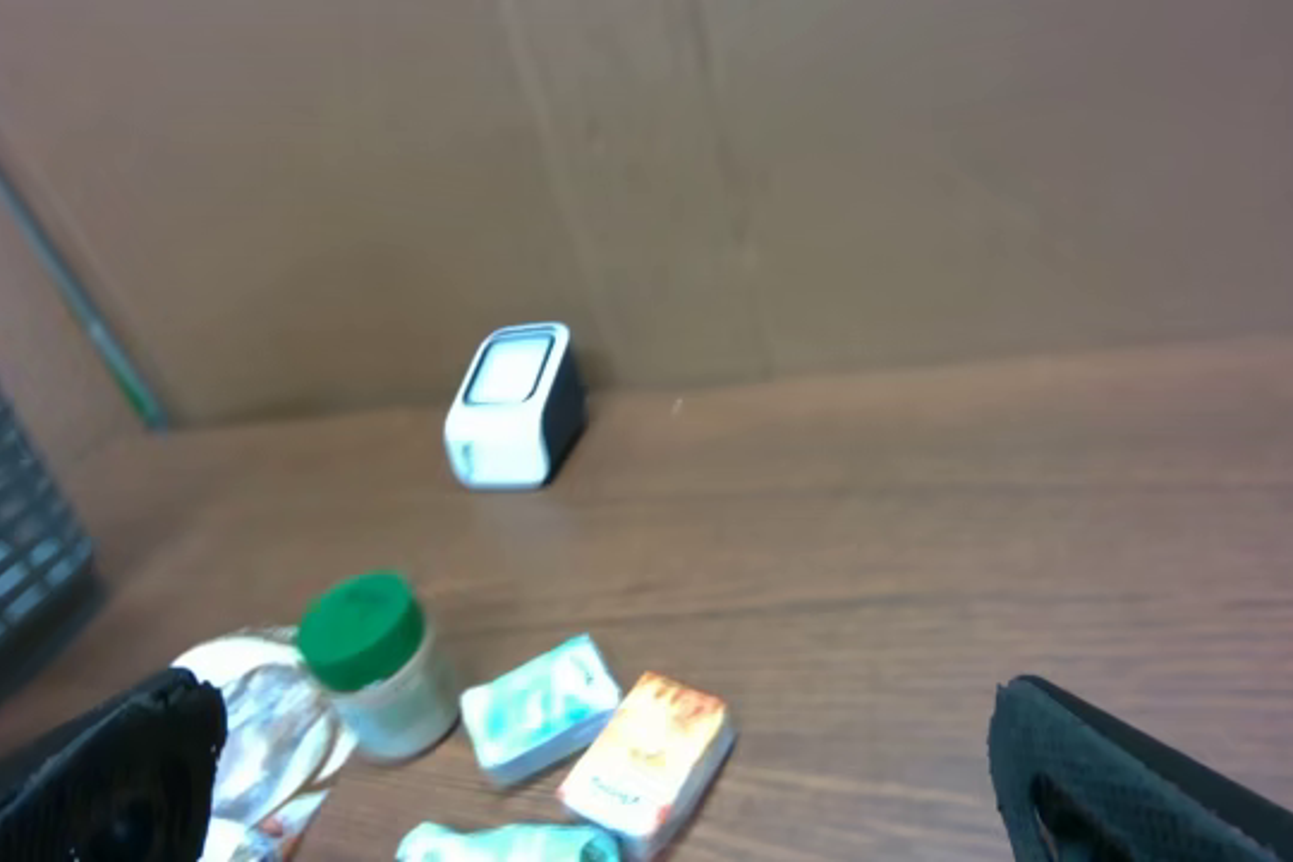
How wide do my fingers need to spread to hold the green cap? Answer in a sentence.
The real-world width of the green cap is close to 6.1 centimeters.
Depth reading at the green cap? Answer in a sentence.
The photo places the green cap at a depth of 40.2 centimeters.
